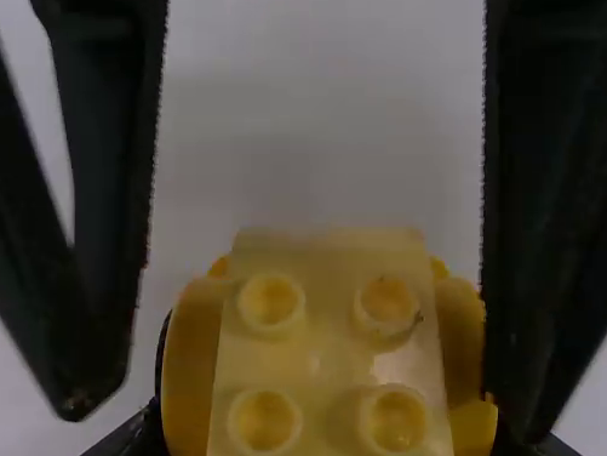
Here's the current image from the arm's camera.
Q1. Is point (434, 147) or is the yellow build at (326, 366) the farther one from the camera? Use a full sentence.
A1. In this photo, of point (434, 147) and the yellow build at (326, 366), the more distant one is point (434, 147).

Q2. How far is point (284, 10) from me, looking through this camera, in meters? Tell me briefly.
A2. In camera coordinates, point (284, 10) has a depth of 0.177 m.

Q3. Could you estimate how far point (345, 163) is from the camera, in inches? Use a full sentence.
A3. From the viewpoint of this photo, point (345, 163) is 5.5 in away.

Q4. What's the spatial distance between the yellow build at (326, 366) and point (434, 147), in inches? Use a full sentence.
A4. The distance of the yellow build at (326, 366) from point (434, 147) is about 3.6 in.

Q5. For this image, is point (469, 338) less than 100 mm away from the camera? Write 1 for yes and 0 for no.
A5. 1

